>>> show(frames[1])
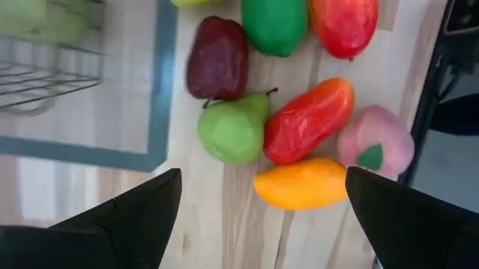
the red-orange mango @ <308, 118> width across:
51 mm
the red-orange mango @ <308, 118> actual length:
112 mm
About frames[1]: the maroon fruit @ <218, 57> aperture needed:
58 mm
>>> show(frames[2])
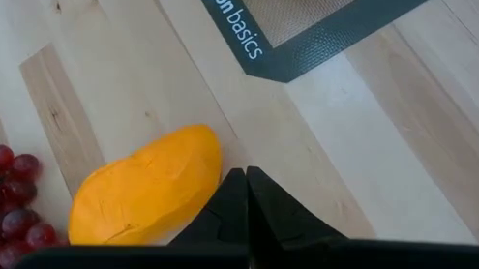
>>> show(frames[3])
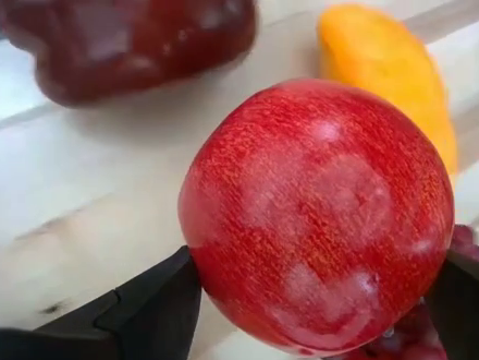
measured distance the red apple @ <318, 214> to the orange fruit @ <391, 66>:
114 mm
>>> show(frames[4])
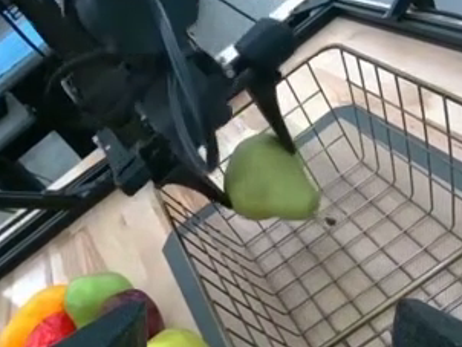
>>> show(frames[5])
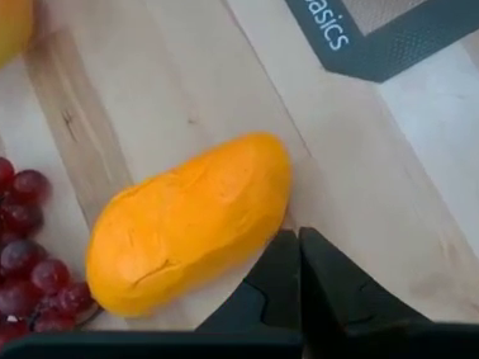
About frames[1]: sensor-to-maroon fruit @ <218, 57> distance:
231 mm
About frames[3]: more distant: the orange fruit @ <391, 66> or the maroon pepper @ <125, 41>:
the orange fruit
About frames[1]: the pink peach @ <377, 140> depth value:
236 mm
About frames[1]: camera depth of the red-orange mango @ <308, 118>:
241 mm
